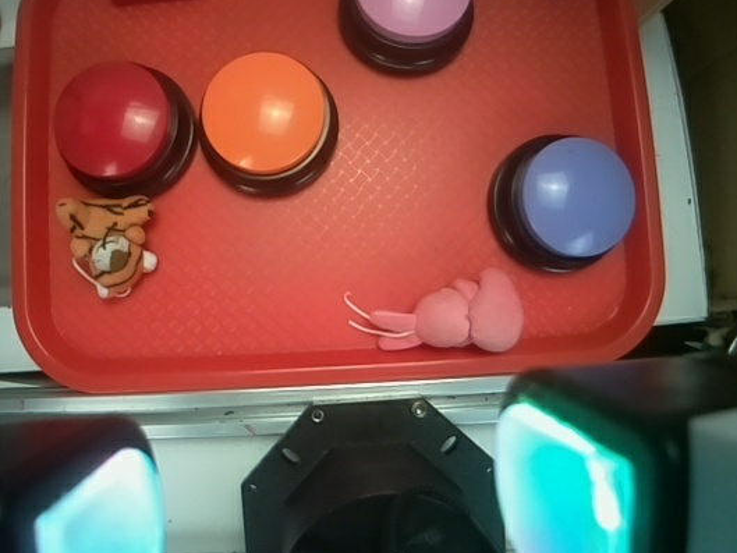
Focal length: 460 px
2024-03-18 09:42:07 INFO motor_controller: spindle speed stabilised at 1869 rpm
Tell me the distance from the camera to the orange button at [266, 120]. (in inches) Format: JSON

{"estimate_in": 10.1}

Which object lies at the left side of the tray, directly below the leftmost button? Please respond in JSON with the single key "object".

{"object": "tiger toy"}

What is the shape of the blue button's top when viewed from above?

Round and domed

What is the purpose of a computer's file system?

A file system organises how data is stored and retrieved on a storage device.

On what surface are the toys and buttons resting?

A red plastic tray

Depth-wise, the surface at [429, 123] or the tiger toy at [109, 244]: which comes first? Format: JSON

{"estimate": "tiger toy at [109, 244]"}

Determine the distance from the red button at [117, 123] to the blue button at [570, 197]. (in inches) Format: JSON

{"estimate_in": 10.4}

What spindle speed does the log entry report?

1869 rpm

